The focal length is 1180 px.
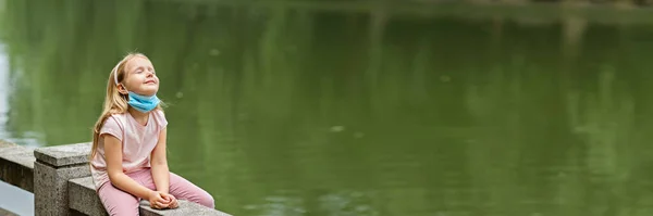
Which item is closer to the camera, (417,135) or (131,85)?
(131,85)

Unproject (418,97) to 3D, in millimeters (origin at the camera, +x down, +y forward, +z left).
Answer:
(-160, 17344, -1356)

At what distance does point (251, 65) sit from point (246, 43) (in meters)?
3.83

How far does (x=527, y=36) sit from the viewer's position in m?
26.3

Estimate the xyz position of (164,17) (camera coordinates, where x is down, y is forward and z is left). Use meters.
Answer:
(-2.36, 30.67, 4.21)

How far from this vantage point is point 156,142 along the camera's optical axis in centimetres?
491

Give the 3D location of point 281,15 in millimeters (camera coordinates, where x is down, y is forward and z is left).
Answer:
(-2454, 31203, 1198)

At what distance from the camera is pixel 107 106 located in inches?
191

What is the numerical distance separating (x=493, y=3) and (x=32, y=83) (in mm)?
18425

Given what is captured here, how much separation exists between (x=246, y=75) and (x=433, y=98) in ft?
11.7

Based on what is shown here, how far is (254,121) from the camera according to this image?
14820mm

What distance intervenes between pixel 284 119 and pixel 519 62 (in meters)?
8.00

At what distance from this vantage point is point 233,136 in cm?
1361

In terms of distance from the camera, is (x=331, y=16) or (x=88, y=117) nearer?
(x=88, y=117)

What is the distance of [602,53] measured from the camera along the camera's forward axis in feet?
76.2

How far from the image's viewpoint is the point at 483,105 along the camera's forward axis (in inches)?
653

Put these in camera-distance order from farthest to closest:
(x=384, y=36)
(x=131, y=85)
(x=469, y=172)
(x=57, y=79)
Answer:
(x=384, y=36) > (x=57, y=79) > (x=469, y=172) > (x=131, y=85)

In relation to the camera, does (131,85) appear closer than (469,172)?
Yes

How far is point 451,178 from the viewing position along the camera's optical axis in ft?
39.4

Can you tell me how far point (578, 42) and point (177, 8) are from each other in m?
13.1

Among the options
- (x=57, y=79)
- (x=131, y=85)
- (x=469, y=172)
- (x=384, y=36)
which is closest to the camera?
(x=131, y=85)

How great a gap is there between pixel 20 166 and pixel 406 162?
7.32 m

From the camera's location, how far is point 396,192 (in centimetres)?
1125
